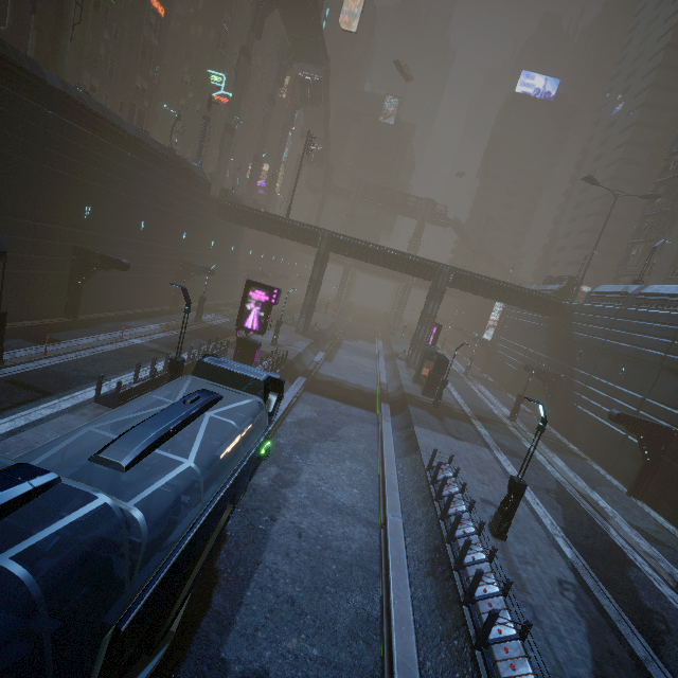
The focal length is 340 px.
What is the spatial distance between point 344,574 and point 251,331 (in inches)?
593

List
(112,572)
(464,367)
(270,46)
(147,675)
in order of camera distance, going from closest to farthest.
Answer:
(112,572), (147,675), (464,367), (270,46)

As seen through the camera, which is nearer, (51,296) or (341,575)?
(341,575)

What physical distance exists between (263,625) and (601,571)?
13028 mm

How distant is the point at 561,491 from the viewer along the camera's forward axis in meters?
19.2

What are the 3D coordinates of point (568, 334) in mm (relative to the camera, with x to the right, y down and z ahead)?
(22771, -473, 33656)

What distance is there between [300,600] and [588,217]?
256ft

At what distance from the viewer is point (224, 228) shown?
41.0m

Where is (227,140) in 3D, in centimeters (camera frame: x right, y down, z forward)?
(-1449, -2574, 4394)

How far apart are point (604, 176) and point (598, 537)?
7040 centimetres

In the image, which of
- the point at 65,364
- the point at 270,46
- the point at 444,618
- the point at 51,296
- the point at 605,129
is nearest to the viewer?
the point at 444,618

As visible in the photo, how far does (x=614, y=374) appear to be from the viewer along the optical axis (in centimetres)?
2650

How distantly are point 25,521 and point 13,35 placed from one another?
115 ft

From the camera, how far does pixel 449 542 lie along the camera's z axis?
1210 centimetres

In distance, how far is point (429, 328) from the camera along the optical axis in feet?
125

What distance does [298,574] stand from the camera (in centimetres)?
1050

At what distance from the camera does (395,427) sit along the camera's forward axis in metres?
23.5

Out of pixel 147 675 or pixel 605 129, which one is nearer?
pixel 147 675

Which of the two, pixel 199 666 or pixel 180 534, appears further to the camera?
pixel 199 666

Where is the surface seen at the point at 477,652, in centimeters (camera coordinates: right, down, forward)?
(349, 790, 855)

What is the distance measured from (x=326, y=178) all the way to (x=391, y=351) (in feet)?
153

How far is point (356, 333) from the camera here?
60.4 metres

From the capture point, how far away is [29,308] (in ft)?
67.8
